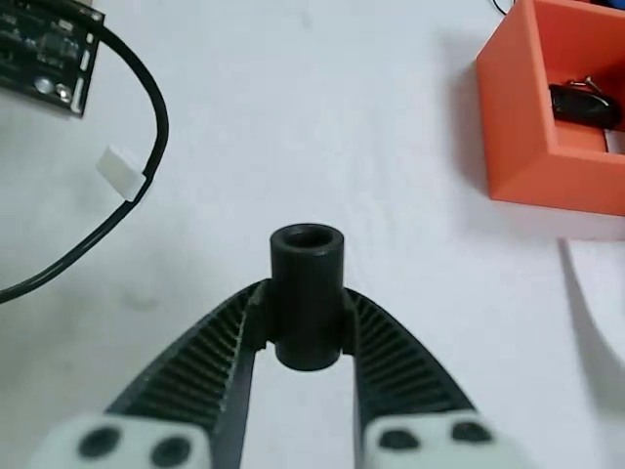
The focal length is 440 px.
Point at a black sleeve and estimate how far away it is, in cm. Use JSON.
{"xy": [308, 275], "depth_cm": 11.9}
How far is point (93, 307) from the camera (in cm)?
19.2
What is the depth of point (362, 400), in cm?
8.8
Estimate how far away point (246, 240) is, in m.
0.214
